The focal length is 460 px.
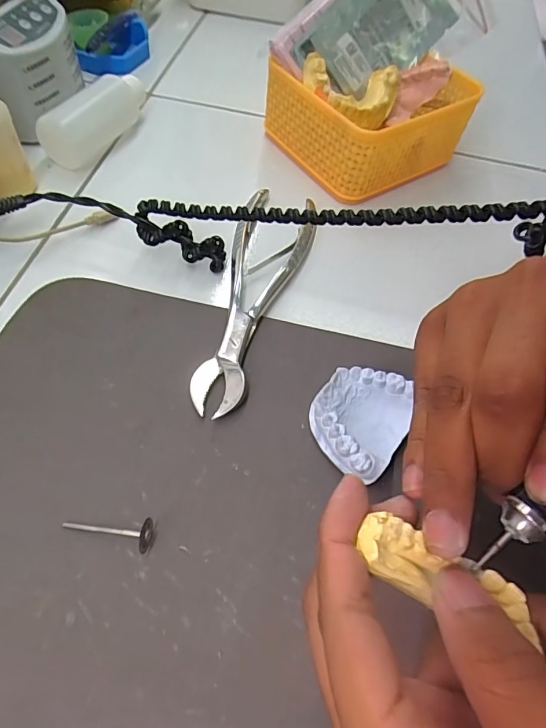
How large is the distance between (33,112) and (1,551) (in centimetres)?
32.6

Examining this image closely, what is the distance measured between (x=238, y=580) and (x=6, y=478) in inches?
5.00

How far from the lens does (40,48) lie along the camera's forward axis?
1.067 ft

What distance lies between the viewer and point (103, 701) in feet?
0.610

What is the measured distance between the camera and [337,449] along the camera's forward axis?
24.1cm

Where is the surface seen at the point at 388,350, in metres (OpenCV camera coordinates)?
(0.074, -0.009, 0.298)

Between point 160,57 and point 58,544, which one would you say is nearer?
point 58,544

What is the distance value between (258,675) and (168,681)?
3.8cm

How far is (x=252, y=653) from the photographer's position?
0.670 feet

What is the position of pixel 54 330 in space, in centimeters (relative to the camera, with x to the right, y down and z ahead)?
(-13.7, -2.1, 27.6)

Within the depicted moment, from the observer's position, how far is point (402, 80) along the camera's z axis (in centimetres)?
36.2

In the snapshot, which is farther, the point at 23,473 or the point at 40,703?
the point at 23,473

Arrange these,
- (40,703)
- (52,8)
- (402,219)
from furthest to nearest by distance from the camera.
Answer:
1. (52,8)
2. (402,219)
3. (40,703)

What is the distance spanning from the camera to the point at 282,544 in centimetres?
23.1

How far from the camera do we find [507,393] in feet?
0.477

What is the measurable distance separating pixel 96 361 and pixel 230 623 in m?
0.158

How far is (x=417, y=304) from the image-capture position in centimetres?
31.2

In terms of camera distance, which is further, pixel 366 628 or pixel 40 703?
pixel 40 703

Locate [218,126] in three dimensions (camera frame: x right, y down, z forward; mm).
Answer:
(-54, -234, 435)

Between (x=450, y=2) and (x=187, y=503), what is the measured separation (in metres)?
0.435

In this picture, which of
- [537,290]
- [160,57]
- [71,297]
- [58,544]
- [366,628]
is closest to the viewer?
[366,628]

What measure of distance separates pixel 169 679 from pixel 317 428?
0.434 ft

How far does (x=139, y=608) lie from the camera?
0.681 feet
